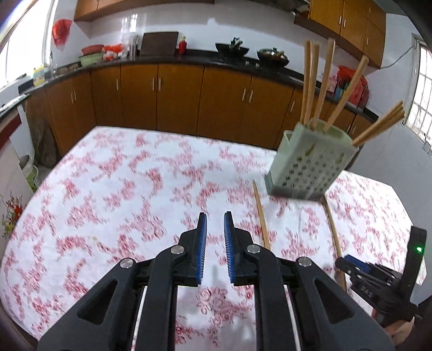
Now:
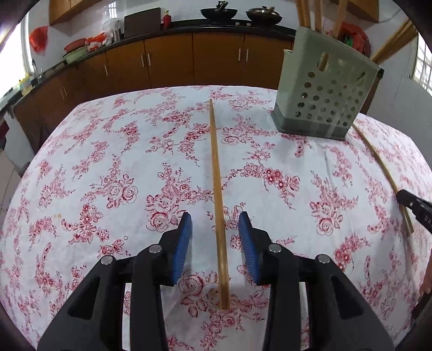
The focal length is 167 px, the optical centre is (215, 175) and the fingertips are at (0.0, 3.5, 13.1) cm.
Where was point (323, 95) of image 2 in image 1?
[306, 172]
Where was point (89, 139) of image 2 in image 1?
[116, 174]
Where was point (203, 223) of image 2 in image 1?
[212, 257]
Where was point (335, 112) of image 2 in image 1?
[314, 182]
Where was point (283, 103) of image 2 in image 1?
[275, 175]
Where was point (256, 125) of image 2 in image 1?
[252, 187]
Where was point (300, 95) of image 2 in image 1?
[288, 171]
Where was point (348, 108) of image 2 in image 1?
[325, 179]
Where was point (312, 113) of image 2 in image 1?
[295, 183]
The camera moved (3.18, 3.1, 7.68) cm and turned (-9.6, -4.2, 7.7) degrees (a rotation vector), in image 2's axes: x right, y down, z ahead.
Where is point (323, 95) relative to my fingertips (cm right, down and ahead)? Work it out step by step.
Match in image 1: (306, 172)
Lens distortion: too large to triangulate
Depth by eye: about 15.7 cm
Right of the camera: about 13.4 cm
Down from the camera: about -9.9 cm
Offset = (right, down, depth) - fingertips = (13.4, -9.9, 15.7) - (0.0, 3.5, 13.1) = (13.4, -13.4, 2.6) cm
Between the fingers? no
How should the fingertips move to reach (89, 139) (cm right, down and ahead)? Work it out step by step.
Match in image 1: (116, 174)
Lens distortion: too large to triangulate
Depth by eye: about 19.7 cm
Right of the camera: about -19.2 cm
Down from the camera: about -5.4 cm
Offset = (right, down, depth) - fingertips = (-19.2, -5.4, 19.7) - (0.0, 3.5, 13.1) = (-19.2, -8.9, 6.6) cm
Between the fingers? no
